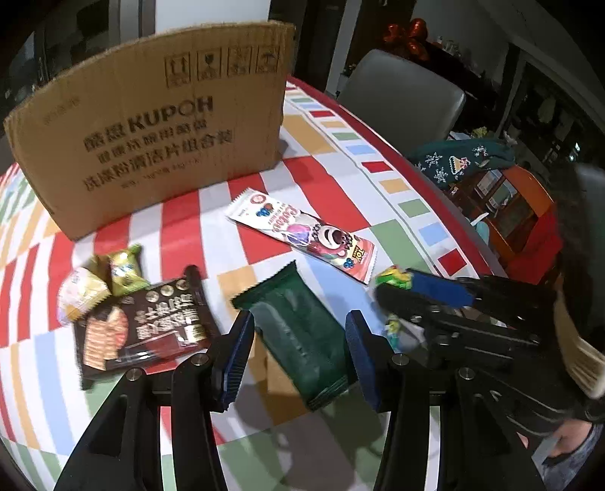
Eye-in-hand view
The spot at x=361, y=178 or the pink Toy Story wafer pack near x=302, y=234: which one is nearer the camera?
Options: the spot at x=361, y=178 | the pink Toy Story wafer pack near x=302, y=234
the pink Toy Story wafer pack near x=302, y=234
Need the camera-distance difference: the checkered tablecloth near x=181, y=227 minus the dark green snack packet near x=298, y=332.
Options: 3.8 cm | 5.5 cm | 2.7 cm
3.8 cm
From the camera, how far is the grey chair near x=408, y=94?
Options: 27.7 cm | 15.4 cm | 49.6 cm
49.6 cm
